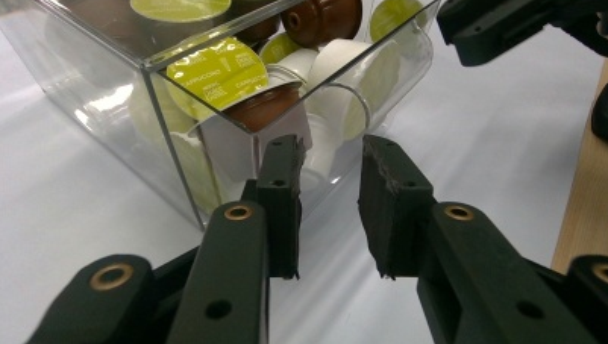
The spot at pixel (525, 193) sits 22cm from the camera.
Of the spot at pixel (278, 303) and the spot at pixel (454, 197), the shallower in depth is the spot at pixel (278, 303).
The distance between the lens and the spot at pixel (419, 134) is 25cm.
